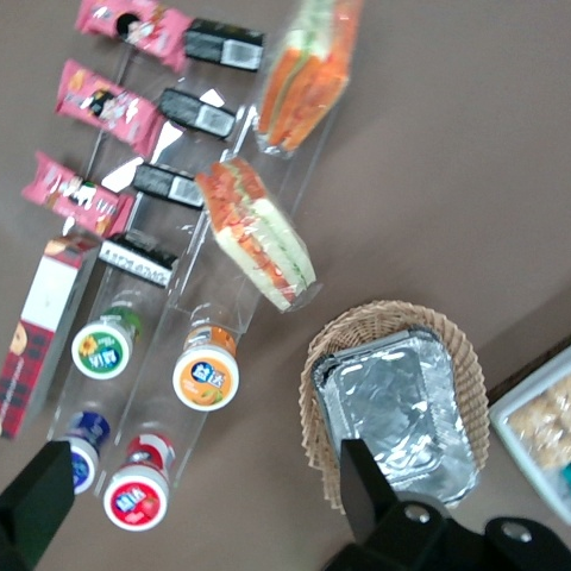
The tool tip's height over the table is 449 millimeters.
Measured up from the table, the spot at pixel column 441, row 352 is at 84 millimeters.
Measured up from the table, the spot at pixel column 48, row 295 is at 114 millimeters.
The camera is 592 millimeters above the table.
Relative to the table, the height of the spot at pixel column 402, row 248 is 0 millimeters.
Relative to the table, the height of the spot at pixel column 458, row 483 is 85 millimeters.
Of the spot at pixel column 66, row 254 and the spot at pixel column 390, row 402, the spot at pixel column 390, row 402 is lower.
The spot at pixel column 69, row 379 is 16 millimeters above the table.
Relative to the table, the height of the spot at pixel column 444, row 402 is 78 millimeters.
